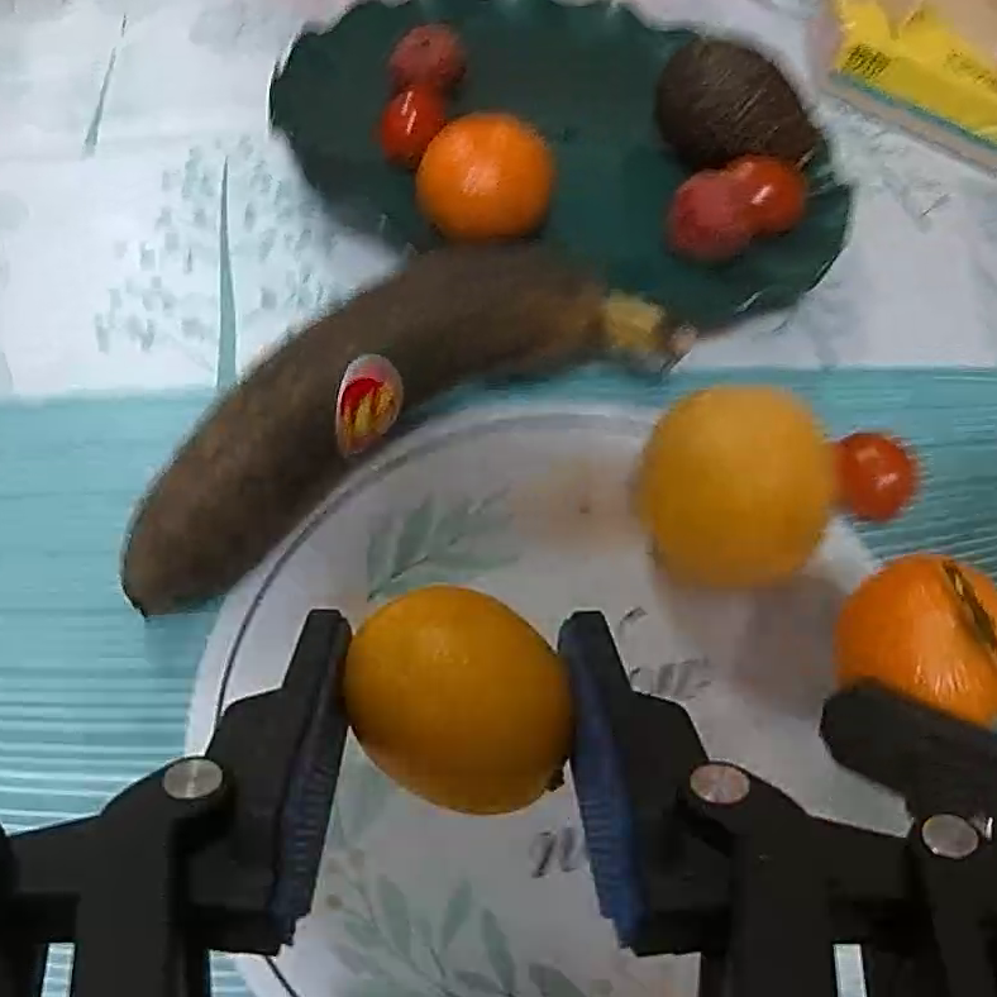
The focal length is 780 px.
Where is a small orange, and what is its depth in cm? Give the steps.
Location: (486, 173)
Edge pixels: (418, 176), (553, 176)
Apparent size = 553 - 418 = 135 px
Physical size ~ 4.5 cm
Distance from the camera = focal length * physical size / apparent size = 780 * 4.5 / 135 = 26.0 cm
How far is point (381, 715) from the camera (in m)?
0.102
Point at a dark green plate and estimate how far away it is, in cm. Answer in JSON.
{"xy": [577, 70], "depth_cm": 34.0}
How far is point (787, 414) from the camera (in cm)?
18.0
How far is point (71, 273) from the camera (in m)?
0.244
